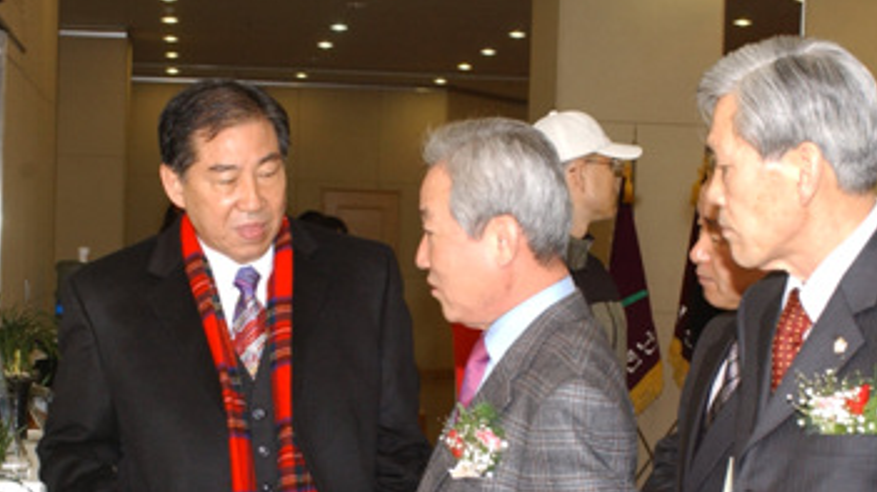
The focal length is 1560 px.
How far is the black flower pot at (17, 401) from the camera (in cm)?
479.5
